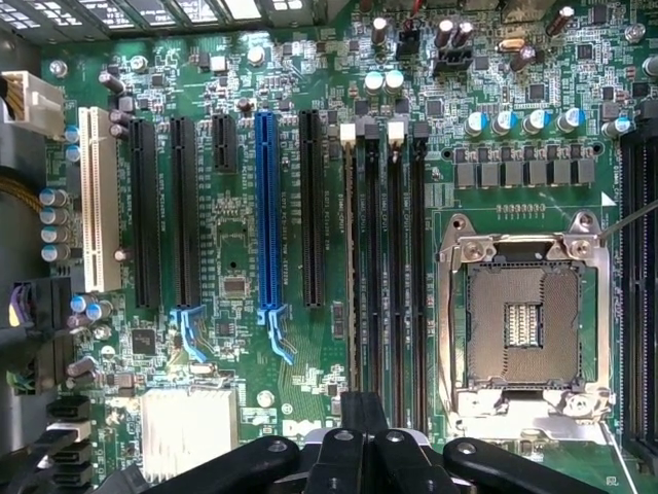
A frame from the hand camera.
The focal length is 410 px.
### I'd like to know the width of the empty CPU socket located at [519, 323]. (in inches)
1.9 in

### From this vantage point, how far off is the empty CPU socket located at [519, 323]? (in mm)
187 mm

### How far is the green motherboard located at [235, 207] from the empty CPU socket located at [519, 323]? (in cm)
14.5 cm

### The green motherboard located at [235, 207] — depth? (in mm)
197 mm

